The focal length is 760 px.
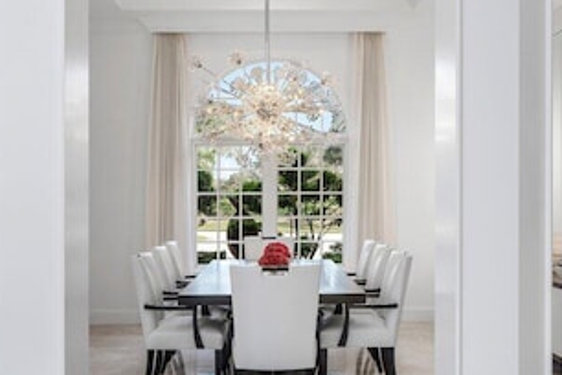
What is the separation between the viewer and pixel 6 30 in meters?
2.83

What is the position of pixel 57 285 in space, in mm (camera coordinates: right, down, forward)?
(-839, 369, 2814)

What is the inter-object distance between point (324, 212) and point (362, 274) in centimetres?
187

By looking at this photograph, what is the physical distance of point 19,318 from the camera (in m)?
2.82

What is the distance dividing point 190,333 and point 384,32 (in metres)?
4.41

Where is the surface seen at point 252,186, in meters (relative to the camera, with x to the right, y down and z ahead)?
(-0.30, -0.01, 7.87)

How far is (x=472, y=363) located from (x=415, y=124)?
517 centimetres

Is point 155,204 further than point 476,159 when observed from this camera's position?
Yes

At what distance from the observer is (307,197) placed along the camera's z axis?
7901 mm

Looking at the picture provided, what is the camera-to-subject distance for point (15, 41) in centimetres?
283

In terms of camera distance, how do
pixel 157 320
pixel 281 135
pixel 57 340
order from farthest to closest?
1. pixel 281 135
2. pixel 157 320
3. pixel 57 340

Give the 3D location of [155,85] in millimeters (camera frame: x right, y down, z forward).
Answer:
(-1281, -1035, 7668)

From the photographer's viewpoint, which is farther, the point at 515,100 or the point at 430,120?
the point at 430,120

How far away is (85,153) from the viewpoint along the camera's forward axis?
3.11 metres

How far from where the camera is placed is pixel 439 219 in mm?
3142

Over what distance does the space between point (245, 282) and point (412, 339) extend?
321cm

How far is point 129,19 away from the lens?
300 inches

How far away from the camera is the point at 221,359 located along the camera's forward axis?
182 inches

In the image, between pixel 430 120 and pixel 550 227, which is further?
pixel 430 120

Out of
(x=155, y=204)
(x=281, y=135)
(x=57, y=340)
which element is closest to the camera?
(x=57, y=340)

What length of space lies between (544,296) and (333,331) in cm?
173

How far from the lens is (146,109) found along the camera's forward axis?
7.73 meters

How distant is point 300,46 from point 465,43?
4.99 meters
